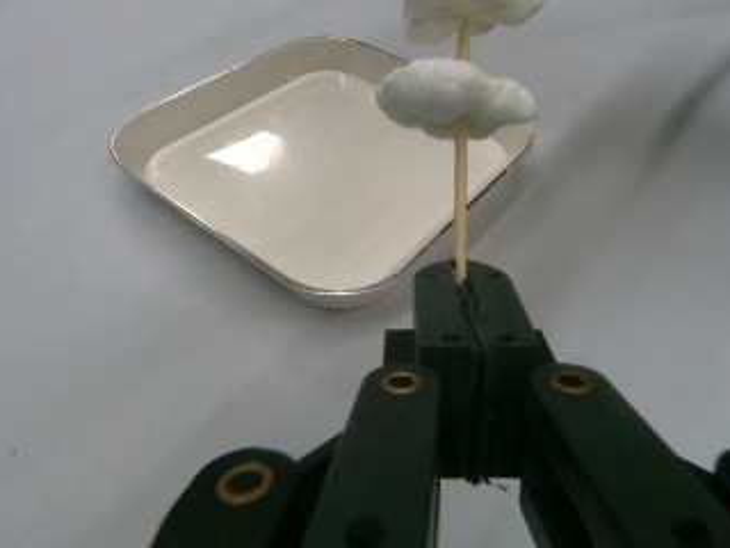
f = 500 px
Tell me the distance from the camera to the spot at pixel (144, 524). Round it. 14 cm
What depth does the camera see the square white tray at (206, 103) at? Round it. 25 cm
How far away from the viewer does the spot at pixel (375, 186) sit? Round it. 23 cm
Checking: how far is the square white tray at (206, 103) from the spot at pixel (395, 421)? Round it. 23 cm
